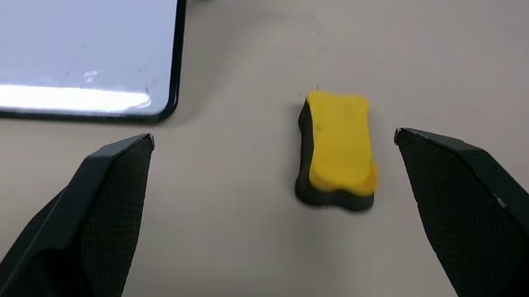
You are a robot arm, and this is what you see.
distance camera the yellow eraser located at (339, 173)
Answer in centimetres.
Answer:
17.1 centimetres from the camera.
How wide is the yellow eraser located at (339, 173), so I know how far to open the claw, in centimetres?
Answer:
Something like 3.4 centimetres.
